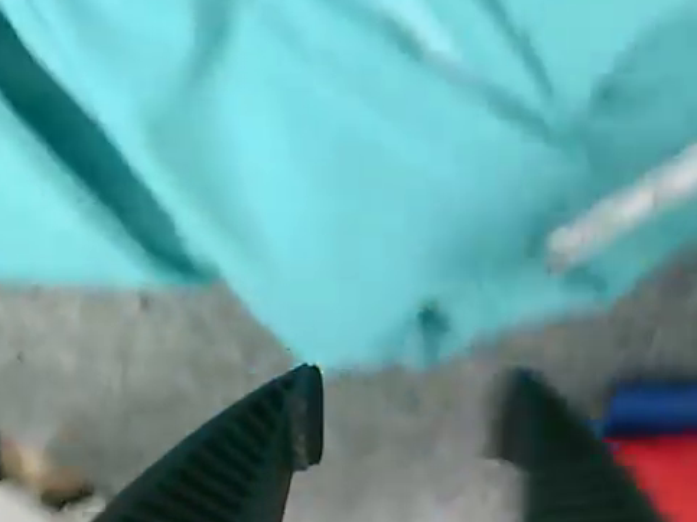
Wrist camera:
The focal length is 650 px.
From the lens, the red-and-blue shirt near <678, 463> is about 7 inches away.
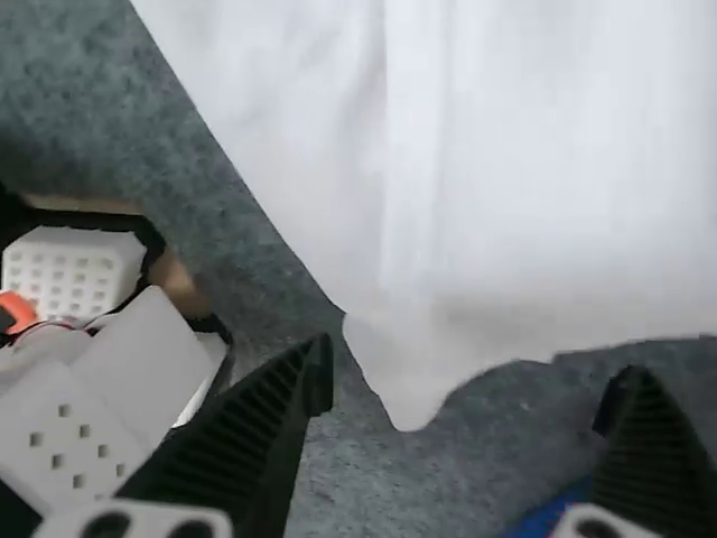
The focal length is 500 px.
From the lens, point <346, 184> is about 7 inches away.
